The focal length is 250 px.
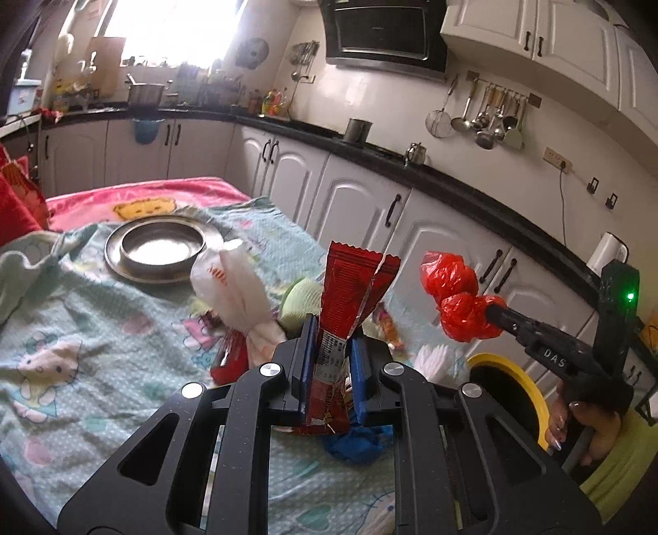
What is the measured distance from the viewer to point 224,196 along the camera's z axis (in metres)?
0.58

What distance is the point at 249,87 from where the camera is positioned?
66.54 inches

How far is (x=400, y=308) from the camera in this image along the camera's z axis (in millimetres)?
411

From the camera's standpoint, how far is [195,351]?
0.22 metres

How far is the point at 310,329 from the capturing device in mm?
106

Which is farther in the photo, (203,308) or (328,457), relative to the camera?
(203,308)

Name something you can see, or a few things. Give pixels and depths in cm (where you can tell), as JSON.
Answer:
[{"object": "cartoon-print blanket", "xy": [82, 350]}, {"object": "red snack wrapper", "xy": [350, 296], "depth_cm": 9.9}]

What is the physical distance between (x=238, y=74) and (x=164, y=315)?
216.8 centimetres

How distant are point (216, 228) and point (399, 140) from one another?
1.29m

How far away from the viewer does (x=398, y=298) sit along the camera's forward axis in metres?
0.43

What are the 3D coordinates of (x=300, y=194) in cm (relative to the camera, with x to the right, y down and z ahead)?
(-13.5, -32.2, 117.2)

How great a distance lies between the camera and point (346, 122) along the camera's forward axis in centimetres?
154.0

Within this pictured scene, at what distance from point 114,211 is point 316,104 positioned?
1.72m

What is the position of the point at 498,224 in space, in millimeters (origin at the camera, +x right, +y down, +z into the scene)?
(519, -115, 646)

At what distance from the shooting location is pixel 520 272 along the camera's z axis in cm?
63.2

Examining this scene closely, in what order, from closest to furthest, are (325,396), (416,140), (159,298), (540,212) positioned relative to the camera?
(325,396), (159,298), (540,212), (416,140)

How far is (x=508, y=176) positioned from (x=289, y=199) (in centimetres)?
113.9

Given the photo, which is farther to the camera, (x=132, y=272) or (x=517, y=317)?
(x=132, y=272)
